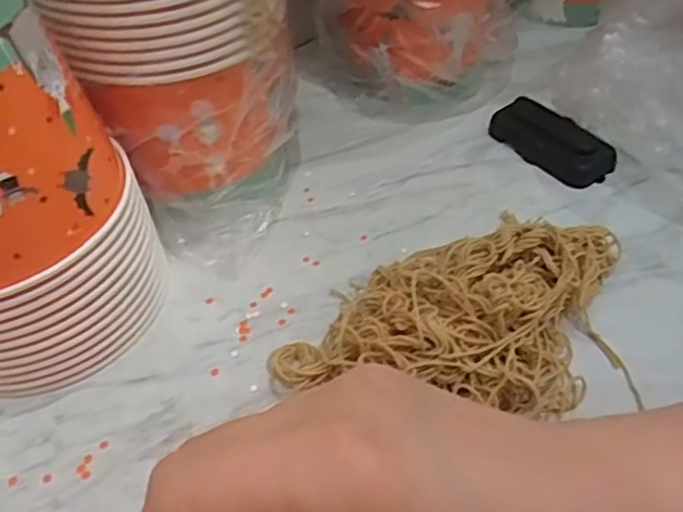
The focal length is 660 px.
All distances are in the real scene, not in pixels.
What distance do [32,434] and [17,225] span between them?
0.444 feet

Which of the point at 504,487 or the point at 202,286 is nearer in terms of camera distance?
the point at 504,487

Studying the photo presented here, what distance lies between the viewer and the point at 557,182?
52.6 cm

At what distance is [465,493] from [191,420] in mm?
280

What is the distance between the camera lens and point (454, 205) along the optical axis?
1.708 feet

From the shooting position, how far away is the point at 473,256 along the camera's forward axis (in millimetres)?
420

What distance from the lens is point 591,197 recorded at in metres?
0.51

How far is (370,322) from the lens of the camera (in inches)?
15.57

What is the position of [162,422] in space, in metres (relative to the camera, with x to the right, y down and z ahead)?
(-0.108, 0.101, 0.412)

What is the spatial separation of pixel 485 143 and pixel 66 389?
0.38m

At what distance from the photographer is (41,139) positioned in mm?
353

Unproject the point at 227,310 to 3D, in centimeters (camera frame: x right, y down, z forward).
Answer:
(-7.8, 3.8, 46.5)

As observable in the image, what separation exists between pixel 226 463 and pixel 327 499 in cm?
2.6

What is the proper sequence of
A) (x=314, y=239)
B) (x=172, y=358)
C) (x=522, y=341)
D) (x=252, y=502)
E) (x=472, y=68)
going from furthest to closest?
(x=472, y=68) → (x=314, y=239) → (x=172, y=358) → (x=522, y=341) → (x=252, y=502)

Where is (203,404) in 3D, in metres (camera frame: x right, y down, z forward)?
(-0.085, 0.092, 0.418)

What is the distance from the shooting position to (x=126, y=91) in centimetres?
42.8

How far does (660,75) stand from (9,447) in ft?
1.71

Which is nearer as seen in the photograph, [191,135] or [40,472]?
[40,472]

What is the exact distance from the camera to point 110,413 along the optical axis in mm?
418

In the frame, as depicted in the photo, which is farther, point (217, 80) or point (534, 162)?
point (534, 162)

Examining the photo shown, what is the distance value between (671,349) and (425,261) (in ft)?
0.56

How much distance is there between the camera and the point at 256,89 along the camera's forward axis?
1.518 ft

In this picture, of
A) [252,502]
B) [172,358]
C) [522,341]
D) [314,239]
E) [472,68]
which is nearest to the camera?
[252,502]
